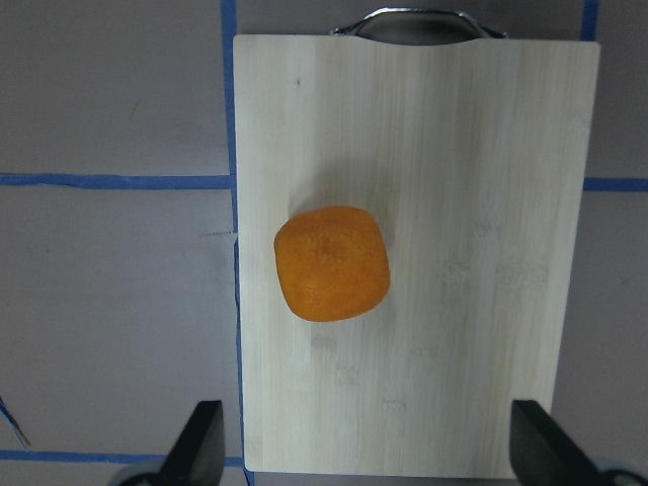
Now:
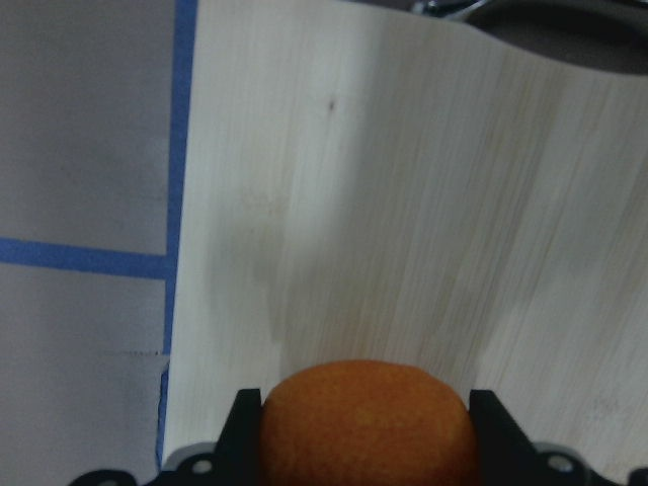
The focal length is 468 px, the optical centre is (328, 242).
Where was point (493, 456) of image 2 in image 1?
on the gripper
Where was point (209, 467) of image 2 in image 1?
on the gripper
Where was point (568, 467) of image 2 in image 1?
on the gripper
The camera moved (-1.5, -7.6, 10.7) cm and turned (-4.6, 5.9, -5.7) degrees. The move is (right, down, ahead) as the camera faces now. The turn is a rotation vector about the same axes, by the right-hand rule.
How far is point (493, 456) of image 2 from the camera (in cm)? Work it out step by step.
Match in image 1: it moves with the camera, so can't triangulate
Depth by eye ≈ 12.6 cm
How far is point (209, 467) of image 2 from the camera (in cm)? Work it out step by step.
Match in image 1: it moves with the camera, so can't triangulate
Depth by eye ≈ 10.7 cm
